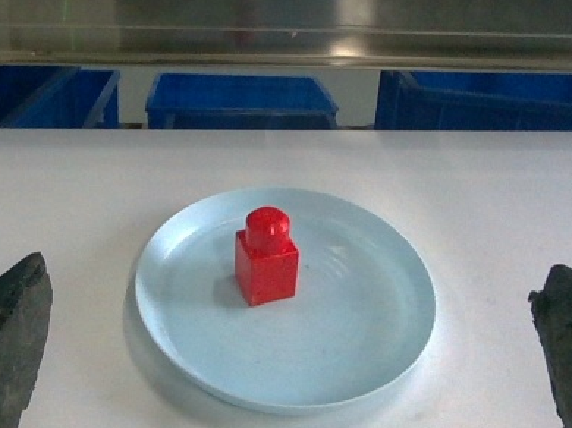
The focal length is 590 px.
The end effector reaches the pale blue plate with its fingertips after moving six centimetres right, twenty centimetres down and seventeen centimetres forward.
